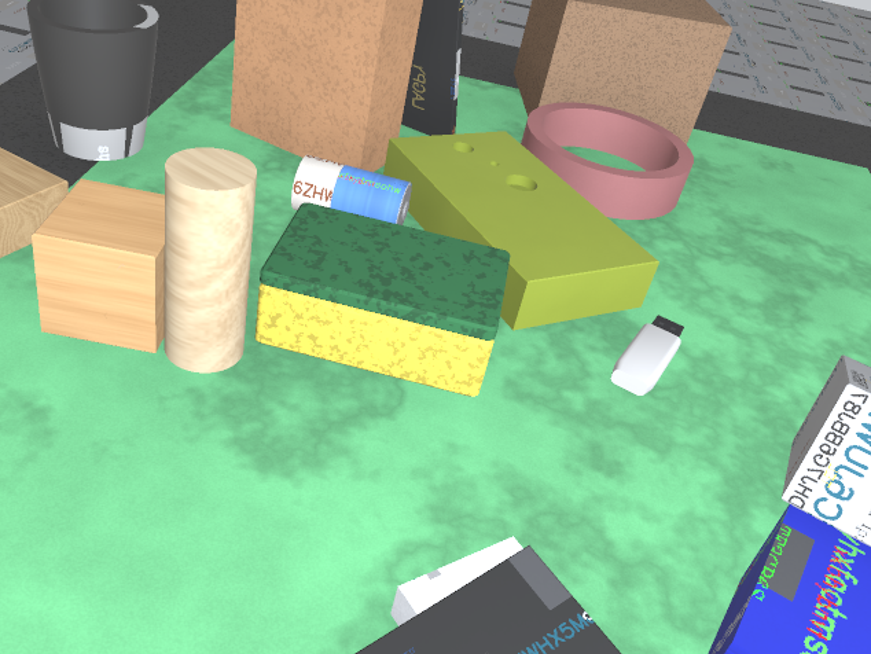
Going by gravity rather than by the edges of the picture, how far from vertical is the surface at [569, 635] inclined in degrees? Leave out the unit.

74

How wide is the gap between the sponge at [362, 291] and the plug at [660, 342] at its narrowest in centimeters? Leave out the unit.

5

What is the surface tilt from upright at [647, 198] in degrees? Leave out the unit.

0

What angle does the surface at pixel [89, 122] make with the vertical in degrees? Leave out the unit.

8

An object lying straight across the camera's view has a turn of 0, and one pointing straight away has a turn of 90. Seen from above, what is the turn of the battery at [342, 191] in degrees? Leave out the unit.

12

